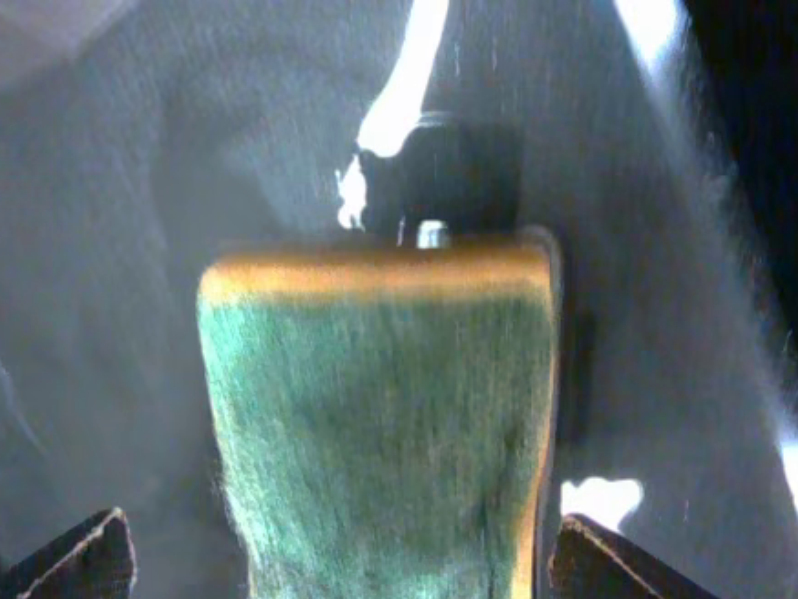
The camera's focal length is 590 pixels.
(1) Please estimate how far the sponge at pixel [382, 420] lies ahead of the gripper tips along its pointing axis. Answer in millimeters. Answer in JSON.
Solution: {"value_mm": 7}
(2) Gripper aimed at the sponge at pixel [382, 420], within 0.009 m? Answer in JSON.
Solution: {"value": false}
